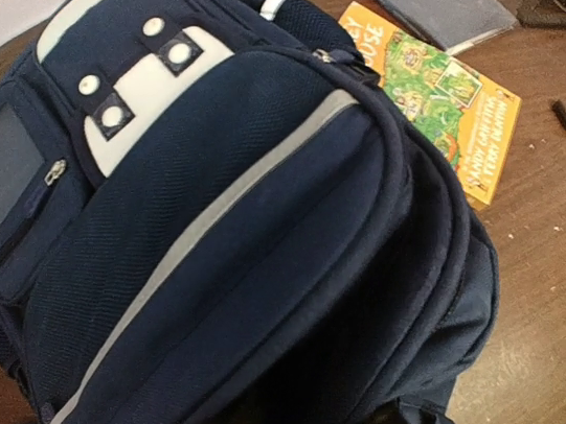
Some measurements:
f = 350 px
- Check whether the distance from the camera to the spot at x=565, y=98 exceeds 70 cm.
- No
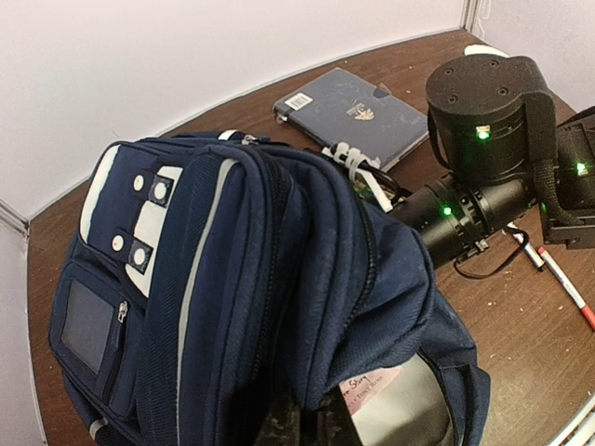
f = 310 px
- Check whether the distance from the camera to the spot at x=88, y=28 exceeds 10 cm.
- Yes
